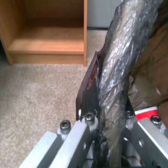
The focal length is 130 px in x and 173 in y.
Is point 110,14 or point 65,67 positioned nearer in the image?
point 65,67

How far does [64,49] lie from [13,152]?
0.399m

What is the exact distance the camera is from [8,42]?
65.1cm

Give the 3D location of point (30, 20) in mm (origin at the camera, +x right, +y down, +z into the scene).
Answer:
(-342, -305, 827)

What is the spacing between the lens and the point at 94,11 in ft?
2.747

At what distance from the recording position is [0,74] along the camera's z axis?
630 mm

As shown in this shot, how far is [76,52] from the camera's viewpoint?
2.136 ft

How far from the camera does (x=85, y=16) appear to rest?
1.741 ft

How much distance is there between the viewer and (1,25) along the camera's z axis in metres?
0.595

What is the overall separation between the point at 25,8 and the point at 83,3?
364 millimetres

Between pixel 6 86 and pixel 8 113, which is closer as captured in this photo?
pixel 8 113

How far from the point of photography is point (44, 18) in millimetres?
848

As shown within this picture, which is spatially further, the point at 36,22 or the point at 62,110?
the point at 36,22

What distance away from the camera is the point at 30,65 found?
0.687 m

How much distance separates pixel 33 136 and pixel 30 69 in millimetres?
299

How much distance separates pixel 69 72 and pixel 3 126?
0.318 metres

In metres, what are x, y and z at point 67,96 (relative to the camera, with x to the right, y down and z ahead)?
(-0.071, 0.041, 0.567)
